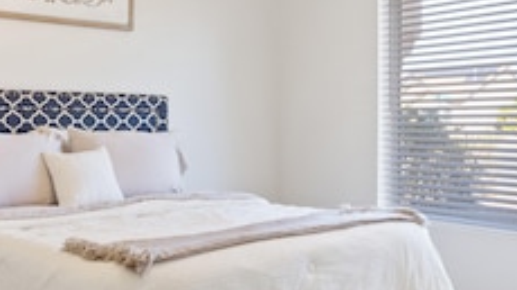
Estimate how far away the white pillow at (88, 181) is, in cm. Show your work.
Edges: (51, 182), (116, 174)
True span: about 32.0 cm
Span in pixels = sqrt((116 - 51)^2 + (182 - 174)^2) = 65 px
Focal length: about 680 px
Distance = focal length * true span / span in pixels = 680 * 32.0 / 65 = 334.8 cm
